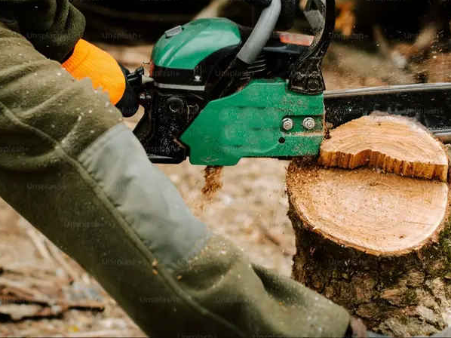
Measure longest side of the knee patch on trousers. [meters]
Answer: About 0.20 meters.
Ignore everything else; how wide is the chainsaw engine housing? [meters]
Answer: About 0.24 meters.
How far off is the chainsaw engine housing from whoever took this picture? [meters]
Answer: About 1.45 meters.
